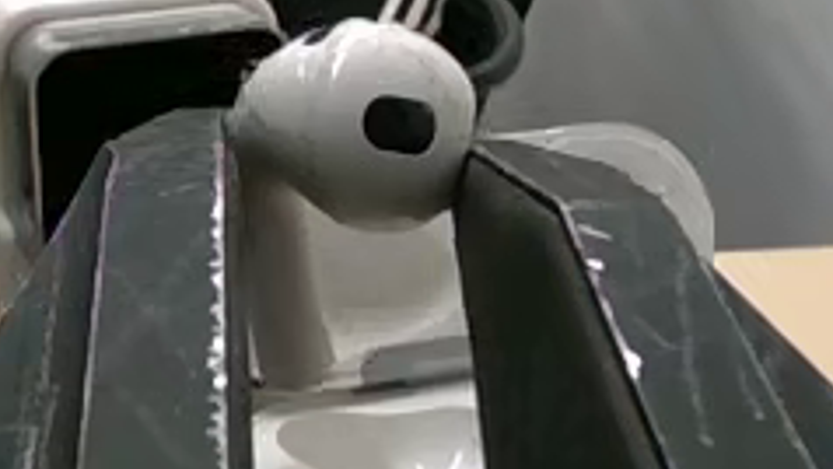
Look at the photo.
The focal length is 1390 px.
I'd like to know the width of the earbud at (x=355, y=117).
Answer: 0.7 inches.
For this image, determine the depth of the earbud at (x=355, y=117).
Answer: 3.9 inches.
